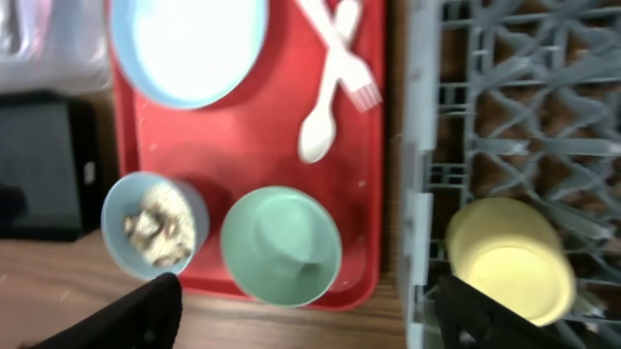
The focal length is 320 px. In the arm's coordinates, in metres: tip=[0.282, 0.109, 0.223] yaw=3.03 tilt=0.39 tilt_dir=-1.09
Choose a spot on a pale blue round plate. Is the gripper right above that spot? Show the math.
Pale blue round plate: at (188, 42)
Going straight down, the gripper lands at: (359, 185)
Error right in the picture: about -0.188 m
Error up in the picture: about 0.151 m
Picture right, in the arm's axes = (cos(yaw), sin(yaw)) = (cos(3.03), sin(3.03)) = (-0.994, 0.111)
Picture up, in the arm's axes = (-sin(yaw), cos(yaw)) = (-0.111, -0.994)
Move = error right * picture right + error up * picture up = -0.188 * (-0.994, 0.111) + 0.151 * (-0.111, -0.994) = (0.170, -0.171) m
New position = tip + move = (0.282, 0.109) + (0.170, -0.171) = (0.452, -0.062) m
Length of the move = sqrt(0.170^2 + (-0.171)^2) = 0.241 m
Lined up (within 0.02 m)? 0.241 >= 0.02, so no
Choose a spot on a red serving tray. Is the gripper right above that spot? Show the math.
Red serving tray: at (223, 145)
Going straight down, the gripper lands at: (359, 185)
Error right in the picture: about -0.150 m
Error up in the picture: about 0.039 m
Picture right, in the arm's axes = (cos(yaw), sin(yaw)) = (cos(3.03), sin(3.03)) = (-0.994, 0.111)
Picture up, in the arm's axes = (-sin(yaw), cos(yaw)) = (-0.111, -0.994)
Move = error right * picture right + error up * picture up = -0.150 * (-0.994, 0.111) + 0.039 * (-0.111, -0.994) = (0.145, -0.055) m
New position = tip + move = (0.282, 0.109) + (0.145, -0.055) = (0.427, 0.054) m
Length of the move = sqrt(0.145^2 + (-0.055)^2) = 0.155 m
Lined up (within 0.02 m)? 0.155 >= 0.02, so no
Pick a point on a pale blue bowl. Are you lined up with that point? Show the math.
Pale blue bowl: at (123, 199)
Going straight down, the gripper lands at: (359, 185)
Error right in the picture: about -0.259 m
Error up in the picture: about -0.022 m
Picture right, in the arm's axes = (cos(yaw), sin(yaw)) = (cos(3.03), sin(3.03)) = (-0.994, 0.111)
Picture up, in the arm's axes = (-sin(yaw), cos(yaw)) = (-0.111, -0.994)
Move = error right * picture right + error up * picture up = -0.259 * (-0.994, 0.111) + (-0.022) * (-0.111, -0.994) = (0.260, -0.007) m
New position = tip + move = (0.282, 0.109) + (0.260, -0.007) = (0.542, 0.102) m
Length of the move = sqrt(0.260^2 + (-0.007)^2) = 0.260 m
Lined up (within 0.02 m)? 0.260 >= 0.02, so no
